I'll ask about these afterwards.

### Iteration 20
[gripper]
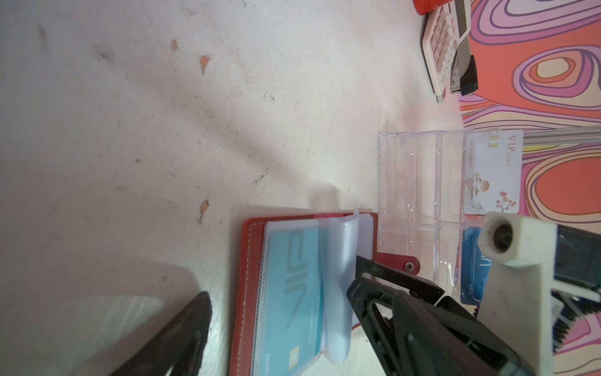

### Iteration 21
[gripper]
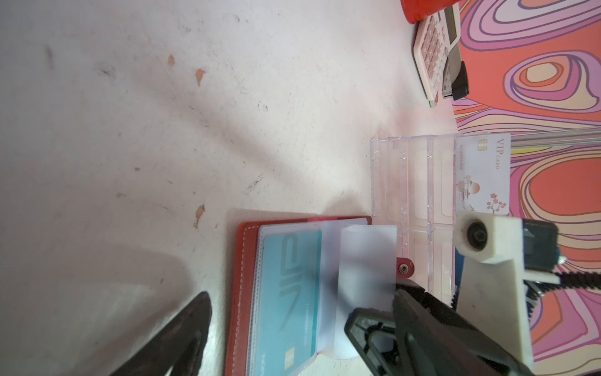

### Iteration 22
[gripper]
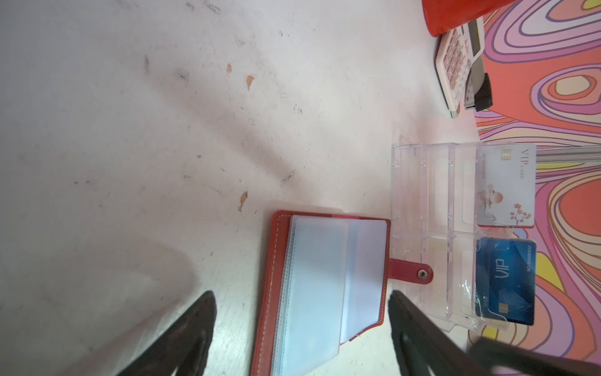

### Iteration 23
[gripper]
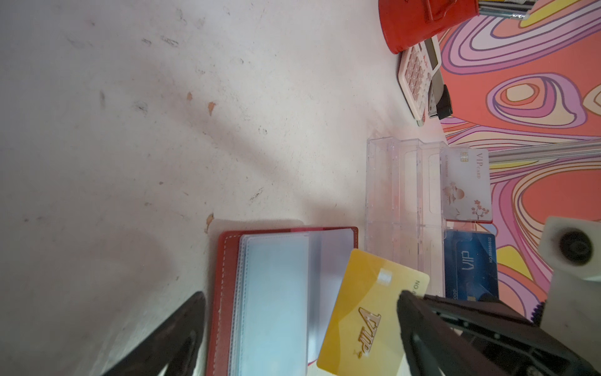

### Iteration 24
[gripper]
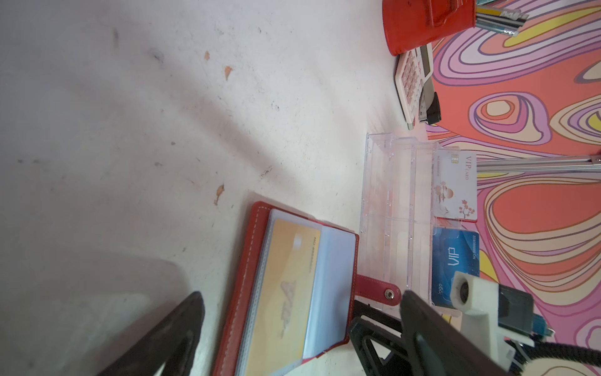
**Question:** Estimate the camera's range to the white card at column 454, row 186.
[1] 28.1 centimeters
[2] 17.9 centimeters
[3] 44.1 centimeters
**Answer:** [1] 28.1 centimeters

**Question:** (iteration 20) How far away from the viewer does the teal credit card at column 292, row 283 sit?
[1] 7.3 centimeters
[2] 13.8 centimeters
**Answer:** [2] 13.8 centimeters

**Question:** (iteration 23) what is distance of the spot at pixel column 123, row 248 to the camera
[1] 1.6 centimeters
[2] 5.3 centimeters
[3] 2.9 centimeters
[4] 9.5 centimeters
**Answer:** [4] 9.5 centimeters

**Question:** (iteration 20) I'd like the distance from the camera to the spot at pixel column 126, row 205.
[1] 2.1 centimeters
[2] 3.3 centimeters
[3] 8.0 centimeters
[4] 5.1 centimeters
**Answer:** [3] 8.0 centimeters

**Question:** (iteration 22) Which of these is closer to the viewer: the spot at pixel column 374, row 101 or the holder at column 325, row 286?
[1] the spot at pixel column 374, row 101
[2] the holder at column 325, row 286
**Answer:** [2] the holder at column 325, row 286

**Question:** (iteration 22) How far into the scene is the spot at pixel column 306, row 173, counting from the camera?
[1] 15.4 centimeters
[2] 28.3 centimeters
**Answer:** [1] 15.4 centimeters

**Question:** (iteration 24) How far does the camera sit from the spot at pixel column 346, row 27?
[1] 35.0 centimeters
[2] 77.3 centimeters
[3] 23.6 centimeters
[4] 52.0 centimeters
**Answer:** [3] 23.6 centimeters

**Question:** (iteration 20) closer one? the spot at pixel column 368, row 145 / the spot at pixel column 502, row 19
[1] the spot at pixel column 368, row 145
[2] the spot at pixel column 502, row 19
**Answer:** [1] the spot at pixel column 368, row 145

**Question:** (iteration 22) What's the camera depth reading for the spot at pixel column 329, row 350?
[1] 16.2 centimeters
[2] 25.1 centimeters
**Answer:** [1] 16.2 centimeters

